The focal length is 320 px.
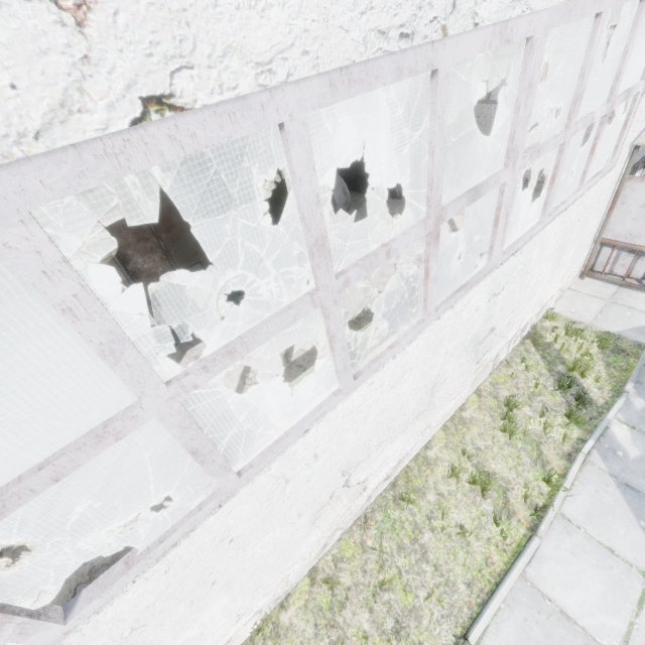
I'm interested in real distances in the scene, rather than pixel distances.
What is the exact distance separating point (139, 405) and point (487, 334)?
16.1 ft

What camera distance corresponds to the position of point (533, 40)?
270 cm

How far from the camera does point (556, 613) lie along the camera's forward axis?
12.1ft

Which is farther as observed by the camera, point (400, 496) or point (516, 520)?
point (400, 496)

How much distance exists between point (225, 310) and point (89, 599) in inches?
237

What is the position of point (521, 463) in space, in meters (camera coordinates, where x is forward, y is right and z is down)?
(4.93, 3.04, 2.15)

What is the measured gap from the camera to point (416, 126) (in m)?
13.6

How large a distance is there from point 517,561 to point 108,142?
18.3 ft

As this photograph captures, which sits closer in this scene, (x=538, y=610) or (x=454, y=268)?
(x=538, y=610)

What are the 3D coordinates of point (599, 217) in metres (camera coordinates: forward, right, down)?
(6.61, 5.67, -2.16)

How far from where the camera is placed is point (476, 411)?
18.6 feet

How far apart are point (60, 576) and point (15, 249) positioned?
6062mm

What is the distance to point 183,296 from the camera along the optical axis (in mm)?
7594

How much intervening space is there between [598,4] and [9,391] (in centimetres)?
1271

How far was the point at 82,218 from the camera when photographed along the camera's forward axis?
665 cm

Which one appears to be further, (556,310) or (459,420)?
(556,310)

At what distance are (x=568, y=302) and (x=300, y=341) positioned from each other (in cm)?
613

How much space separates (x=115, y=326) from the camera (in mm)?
1519

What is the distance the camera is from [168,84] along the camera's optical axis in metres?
1.24

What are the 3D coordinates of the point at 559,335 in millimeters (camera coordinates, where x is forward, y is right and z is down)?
(6426, 4729, 251)

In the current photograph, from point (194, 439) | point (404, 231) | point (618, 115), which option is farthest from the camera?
point (618, 115)

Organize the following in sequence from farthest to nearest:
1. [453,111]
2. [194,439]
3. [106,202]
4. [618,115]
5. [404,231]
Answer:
[453,111] → [618,115] → [106,202] → [404,231] → [194,439]

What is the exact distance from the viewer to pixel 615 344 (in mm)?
6219
